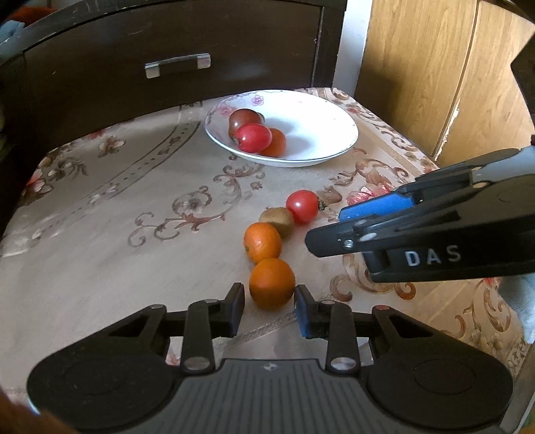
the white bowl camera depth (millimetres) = 306
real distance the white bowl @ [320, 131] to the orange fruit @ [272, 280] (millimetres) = 235
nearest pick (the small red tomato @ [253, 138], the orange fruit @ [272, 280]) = orange fruit
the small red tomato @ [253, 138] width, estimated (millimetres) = 35
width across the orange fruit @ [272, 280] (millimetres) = 30
